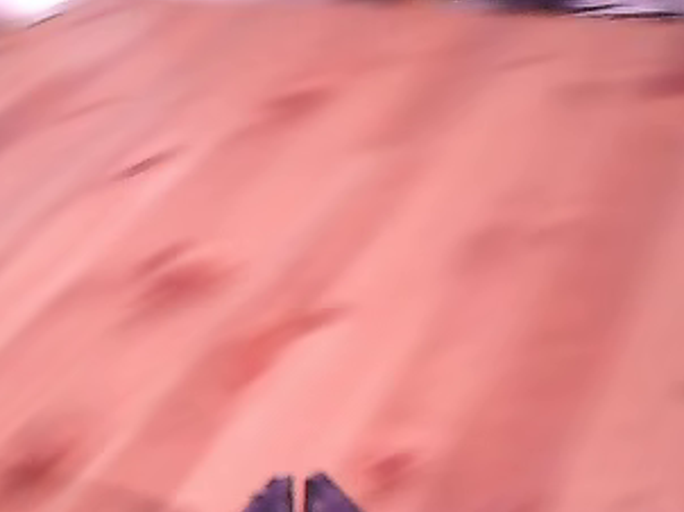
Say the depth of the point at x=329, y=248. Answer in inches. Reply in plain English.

The camera sees the point at x=329, y=248 at a depth of 20.3 in.

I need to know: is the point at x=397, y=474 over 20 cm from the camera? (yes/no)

yes

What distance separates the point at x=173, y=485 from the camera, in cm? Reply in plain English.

The camera is separated from the point at x=173, y=485 by 39.5 cm.

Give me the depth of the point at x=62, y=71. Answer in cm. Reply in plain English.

In this image, the depth of the point at x=62, y=71 is roughly 71.2 cm.

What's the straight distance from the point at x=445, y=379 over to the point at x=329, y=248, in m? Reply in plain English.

The point at x=445, y=379 and the point at x=329, y=248 sit about 0.111 m from each other.

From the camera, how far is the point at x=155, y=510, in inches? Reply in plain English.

The distance between the lens and the point at x=155, y=510 is 15.2 in.

